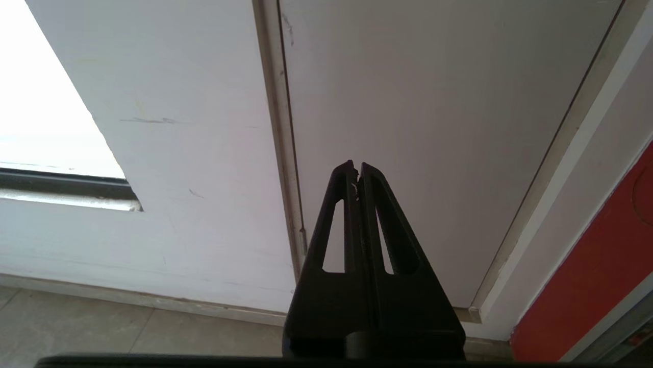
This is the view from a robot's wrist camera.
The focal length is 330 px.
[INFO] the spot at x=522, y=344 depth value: 36.0 in
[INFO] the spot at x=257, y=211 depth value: 32.0 in
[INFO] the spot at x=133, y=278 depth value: 44.9 in
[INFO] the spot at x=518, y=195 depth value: 27.6 in
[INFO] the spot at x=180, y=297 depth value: 46.6 in
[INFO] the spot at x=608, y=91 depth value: 20.4 in
